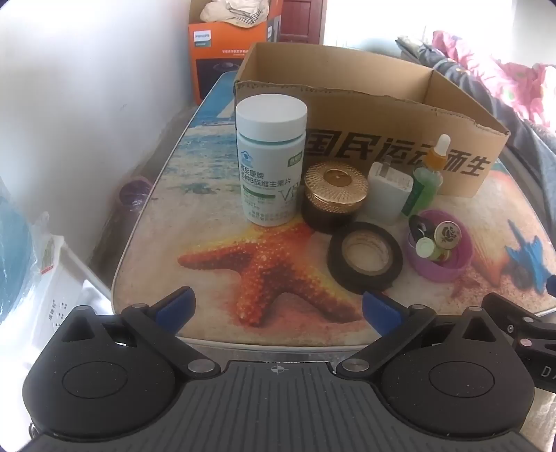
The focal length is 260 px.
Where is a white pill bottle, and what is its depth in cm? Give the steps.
Pixel: (269, 163)
Opposite edges: (238, 160), (302, 160)
Size in the image = 302 - 238 = 64 px
Actual size ≈ 4.7 cm
Distance from the camera = focal length * actual size / size in the image = 260 * 4.7 / 64 = 19.1 cm
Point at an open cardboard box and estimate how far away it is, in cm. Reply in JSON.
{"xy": [382, 115], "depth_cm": 19.9}
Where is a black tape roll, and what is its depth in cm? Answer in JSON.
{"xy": [365, 257], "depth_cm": 20.7}
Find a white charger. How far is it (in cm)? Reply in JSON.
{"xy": [387, 191], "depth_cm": 21.6}
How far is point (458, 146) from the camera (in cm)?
21.5
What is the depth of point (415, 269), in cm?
20.9
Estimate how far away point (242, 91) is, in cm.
18.6
